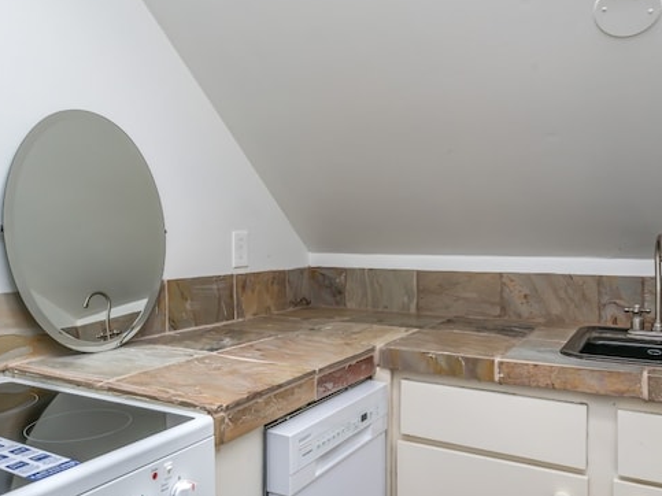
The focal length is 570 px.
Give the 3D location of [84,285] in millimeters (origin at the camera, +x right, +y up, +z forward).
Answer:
(-597, -91, 1370)

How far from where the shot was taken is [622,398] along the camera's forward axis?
121 cm

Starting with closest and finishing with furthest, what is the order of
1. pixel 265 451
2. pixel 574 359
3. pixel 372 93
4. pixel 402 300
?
pixel 265 451, pixel 574 359, pixel 372 93, pixel 402 300

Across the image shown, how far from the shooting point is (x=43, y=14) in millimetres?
1306

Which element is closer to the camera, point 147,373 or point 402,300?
point 147,373

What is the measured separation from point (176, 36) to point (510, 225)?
1162mm

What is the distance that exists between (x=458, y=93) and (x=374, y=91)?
0.74 ft

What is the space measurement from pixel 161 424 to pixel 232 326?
0.87 meters

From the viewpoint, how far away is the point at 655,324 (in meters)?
1.60

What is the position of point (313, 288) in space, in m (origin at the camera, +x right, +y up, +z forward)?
(-0.07, -0.16, 2.30)

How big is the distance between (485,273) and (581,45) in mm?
877

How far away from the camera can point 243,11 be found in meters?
1.47

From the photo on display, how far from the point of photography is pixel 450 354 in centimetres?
138

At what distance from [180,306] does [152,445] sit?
88 cm

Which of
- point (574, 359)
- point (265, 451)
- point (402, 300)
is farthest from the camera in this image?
point (402, 300)

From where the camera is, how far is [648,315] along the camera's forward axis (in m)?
1.70

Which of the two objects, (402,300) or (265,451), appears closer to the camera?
(265,451)

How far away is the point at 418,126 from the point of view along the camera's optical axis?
160 centimetres

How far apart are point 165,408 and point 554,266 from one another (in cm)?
137

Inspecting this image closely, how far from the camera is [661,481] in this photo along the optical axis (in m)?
1.17

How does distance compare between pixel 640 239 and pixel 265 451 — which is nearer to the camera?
pixel 265 451

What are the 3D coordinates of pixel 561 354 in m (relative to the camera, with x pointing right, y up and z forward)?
(0.56, -0.26, 1.37)

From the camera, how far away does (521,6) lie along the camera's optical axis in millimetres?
1255
